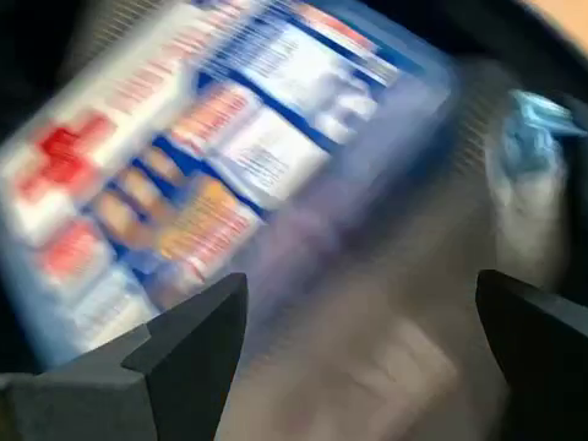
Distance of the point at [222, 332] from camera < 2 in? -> No
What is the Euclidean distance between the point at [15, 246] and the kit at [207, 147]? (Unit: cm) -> About 8.1 cm
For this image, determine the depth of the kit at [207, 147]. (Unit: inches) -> About 5.5 in
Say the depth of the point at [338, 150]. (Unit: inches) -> About 4.9 in
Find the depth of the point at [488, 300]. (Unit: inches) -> About 3.8 in
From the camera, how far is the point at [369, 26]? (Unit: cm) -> About 13.7 cm
